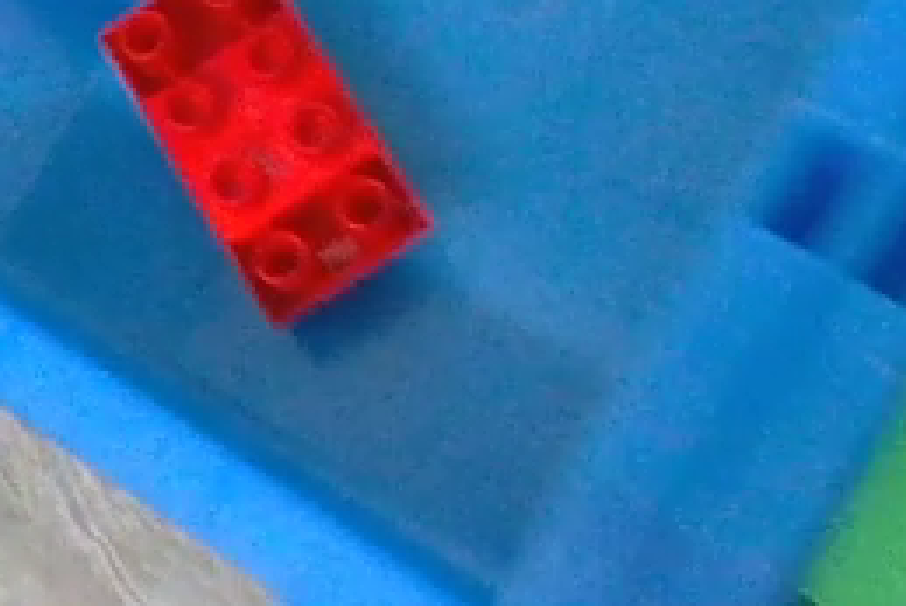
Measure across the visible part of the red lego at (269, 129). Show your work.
Real size ≈ 3.1 cm
Edge pixels: (186, 182), (340, 85)
Apparent size = √((340 − 186)² + (182 − 85)²) = 182 px
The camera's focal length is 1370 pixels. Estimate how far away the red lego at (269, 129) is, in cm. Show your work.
Distance = focal length × real size / apparent size = 1370 × 3.1 / 182 = 23.3 cm
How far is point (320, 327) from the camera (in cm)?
24.5
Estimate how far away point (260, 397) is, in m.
0.245
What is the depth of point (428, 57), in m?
0.251
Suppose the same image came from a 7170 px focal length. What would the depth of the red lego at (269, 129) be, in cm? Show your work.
Distance = focal length × real size / apparent size = 7170 × 3.1 / 182 = 122.1 cm
